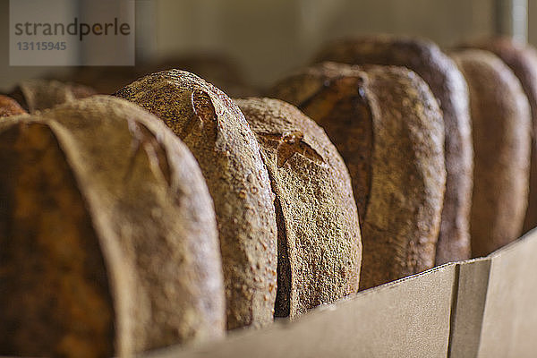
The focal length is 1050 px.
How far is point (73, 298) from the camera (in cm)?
54.3
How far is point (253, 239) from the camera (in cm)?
65.3
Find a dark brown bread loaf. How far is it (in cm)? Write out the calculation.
Position in the image: (225, 184)
Endpoints: (176, 70), (271, 320)
Size in pixels = √((271 − 176)² + (320 − 70)²) = 267 px
Physical size ≈ 17.0 cm
Depth = focal length × physical size / size in pixels = 1050 × 17.0 / 267 = 66.9 cm
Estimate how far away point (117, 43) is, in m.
0.785
